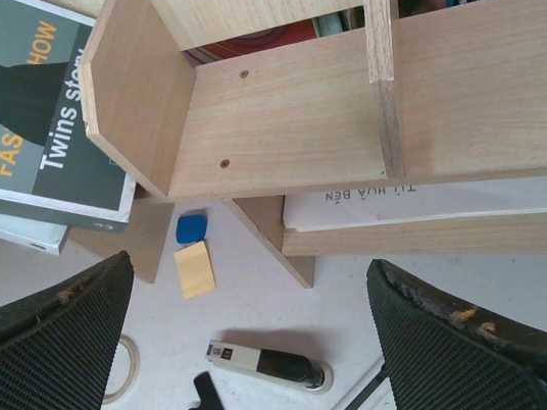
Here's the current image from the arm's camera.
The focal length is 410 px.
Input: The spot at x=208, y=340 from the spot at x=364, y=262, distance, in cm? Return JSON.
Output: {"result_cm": 22.8}
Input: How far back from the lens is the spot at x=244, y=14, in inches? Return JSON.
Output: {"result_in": 12.9}
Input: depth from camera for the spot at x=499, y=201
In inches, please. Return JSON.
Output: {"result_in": 13.6}
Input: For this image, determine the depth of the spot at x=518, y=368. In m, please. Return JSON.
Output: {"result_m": 0.067}
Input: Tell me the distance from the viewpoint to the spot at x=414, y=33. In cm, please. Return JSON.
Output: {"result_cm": 31.4}
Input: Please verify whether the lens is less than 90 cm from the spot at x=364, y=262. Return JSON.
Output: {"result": true}
